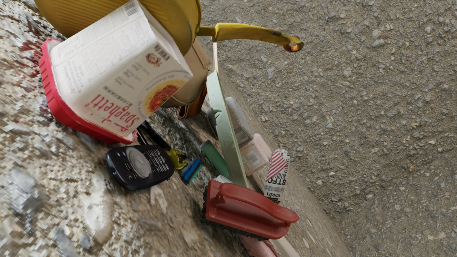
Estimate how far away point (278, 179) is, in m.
0.91
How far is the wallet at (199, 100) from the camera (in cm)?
73.0
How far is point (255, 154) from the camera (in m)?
0.91
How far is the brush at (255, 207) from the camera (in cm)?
48.3
